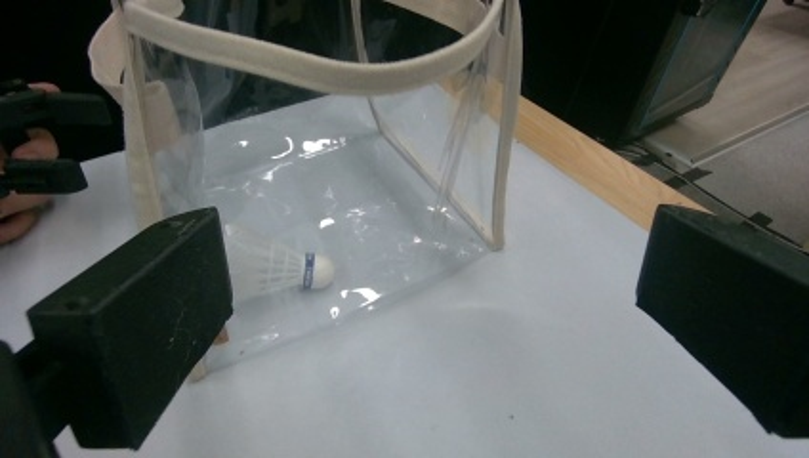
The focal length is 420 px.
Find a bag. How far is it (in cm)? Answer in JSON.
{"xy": [321, 111], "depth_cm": 49.7}
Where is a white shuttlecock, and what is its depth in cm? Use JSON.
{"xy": [268, 268], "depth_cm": 30.1}
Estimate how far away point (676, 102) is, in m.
1.573
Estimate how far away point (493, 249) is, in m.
0.341
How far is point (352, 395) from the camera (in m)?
0.260
